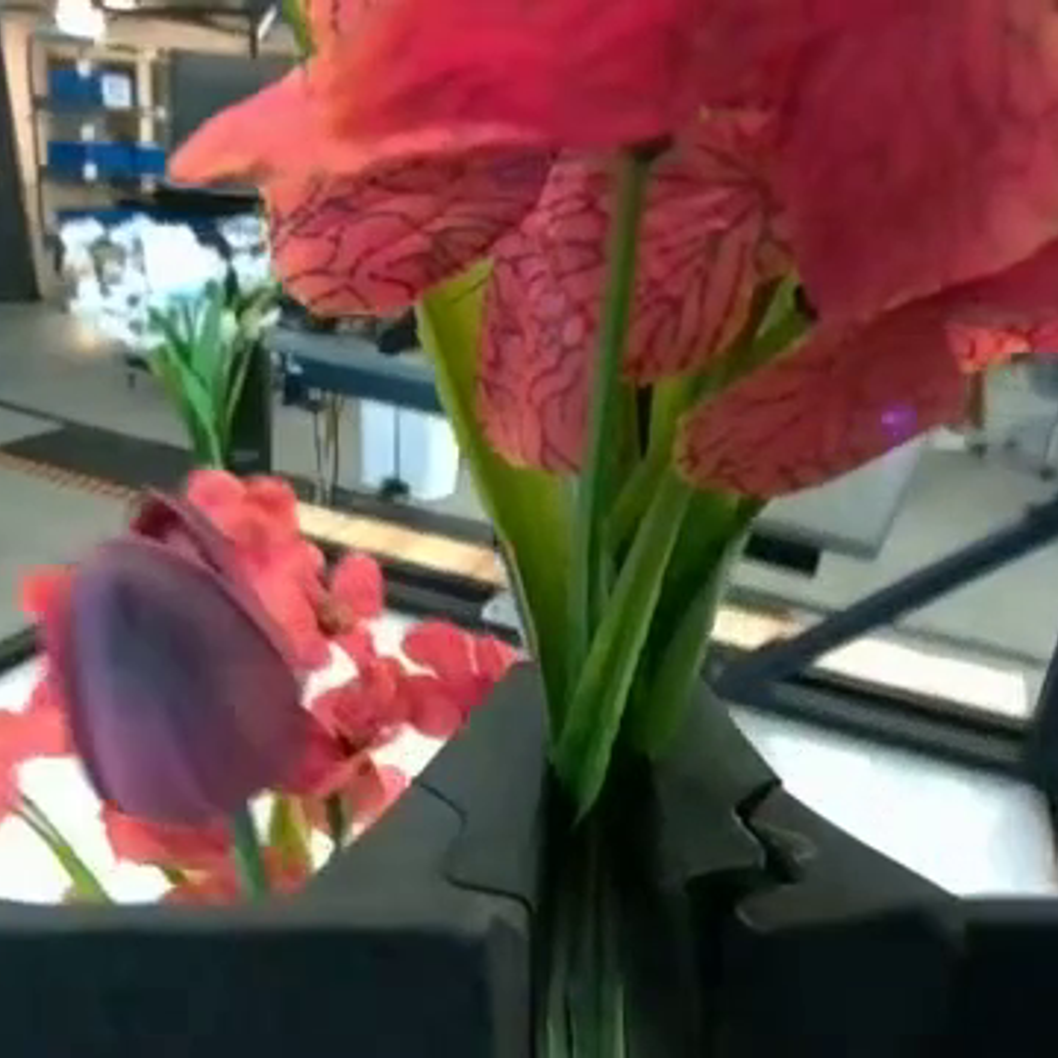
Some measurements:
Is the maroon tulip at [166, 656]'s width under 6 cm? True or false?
true
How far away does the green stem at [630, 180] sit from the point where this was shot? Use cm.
about 7.1 cm
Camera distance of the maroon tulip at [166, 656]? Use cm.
about 13.8 cm
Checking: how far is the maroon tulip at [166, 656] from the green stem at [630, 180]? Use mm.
about 99 mm
